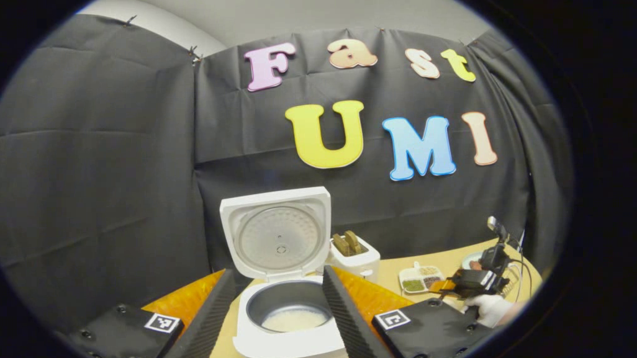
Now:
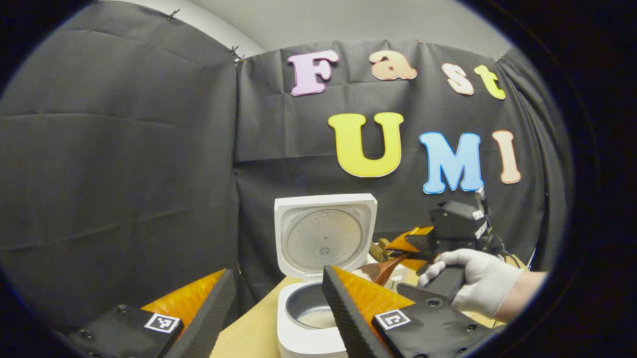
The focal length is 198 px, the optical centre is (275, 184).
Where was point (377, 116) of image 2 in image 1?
[335, 106]
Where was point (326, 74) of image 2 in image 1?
[282, 67]
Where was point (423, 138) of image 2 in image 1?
[386, 124]
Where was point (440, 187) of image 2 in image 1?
[408, 173]
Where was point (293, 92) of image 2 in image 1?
[250, 87]
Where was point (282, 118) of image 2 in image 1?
[240, 115]
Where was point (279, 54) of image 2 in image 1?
[236, 51]
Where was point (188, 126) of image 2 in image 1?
[145, 132]
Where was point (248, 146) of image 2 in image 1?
[207, 146]
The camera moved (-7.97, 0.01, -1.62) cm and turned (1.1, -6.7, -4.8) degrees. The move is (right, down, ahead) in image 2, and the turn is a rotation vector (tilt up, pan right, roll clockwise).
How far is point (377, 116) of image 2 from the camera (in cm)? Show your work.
In image 1: (335, 106)
Lens distortion: too large to triangulate
Depth ≈ 82.3 cm
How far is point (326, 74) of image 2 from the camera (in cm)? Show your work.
In image 1: (282, 67)
Lens distortion: too large to triangulate
Depth ≈ 93.9 cm
